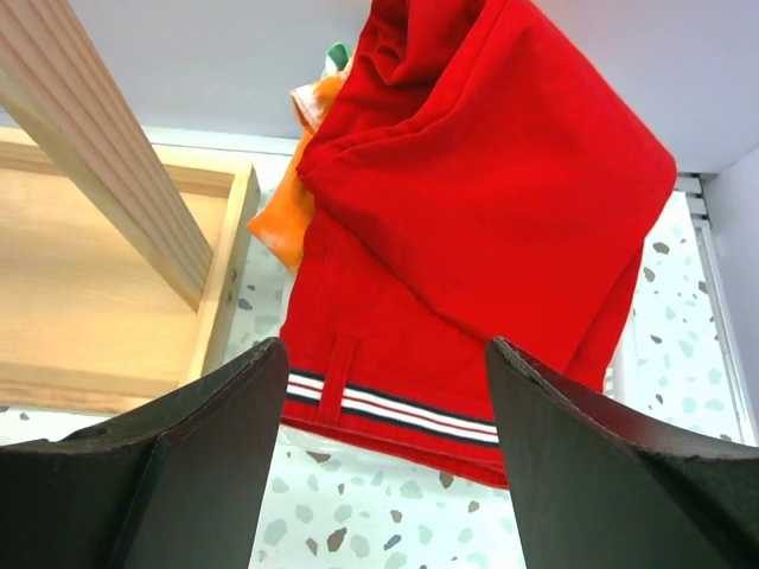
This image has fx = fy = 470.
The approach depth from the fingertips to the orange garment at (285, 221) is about 151 mm.
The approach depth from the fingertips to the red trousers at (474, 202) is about 166 mm.
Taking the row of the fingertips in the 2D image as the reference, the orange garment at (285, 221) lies above it.
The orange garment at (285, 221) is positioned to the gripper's left.
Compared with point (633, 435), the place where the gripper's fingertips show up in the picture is higher.
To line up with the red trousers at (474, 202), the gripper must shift right.
